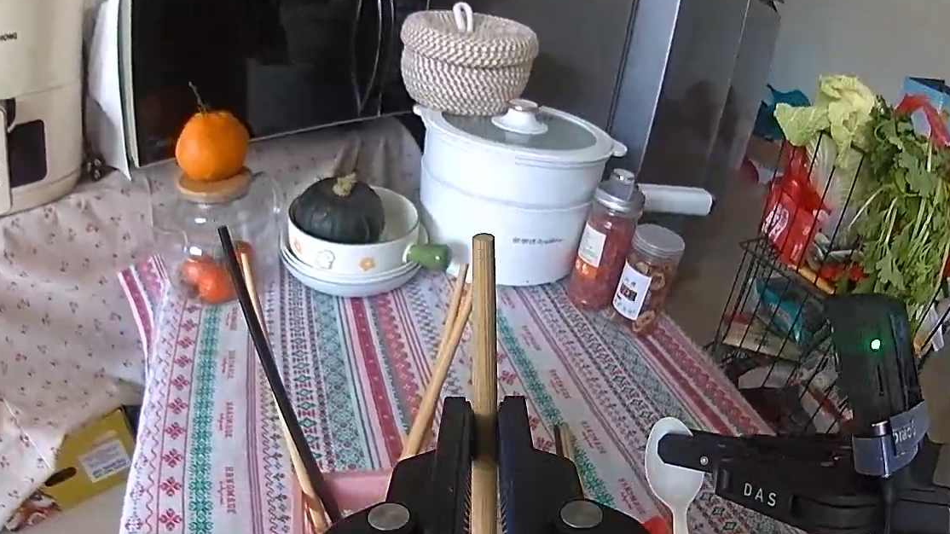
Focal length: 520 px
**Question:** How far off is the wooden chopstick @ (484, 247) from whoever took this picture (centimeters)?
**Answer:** 14.8 cm.

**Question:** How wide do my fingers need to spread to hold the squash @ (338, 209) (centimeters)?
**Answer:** 10.4 cm.

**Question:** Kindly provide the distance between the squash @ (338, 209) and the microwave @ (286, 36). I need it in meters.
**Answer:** 0.261 m.

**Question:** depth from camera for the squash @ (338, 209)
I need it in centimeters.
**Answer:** 53.7 cm.

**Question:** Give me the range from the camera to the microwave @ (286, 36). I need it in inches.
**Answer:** 23.0 in.

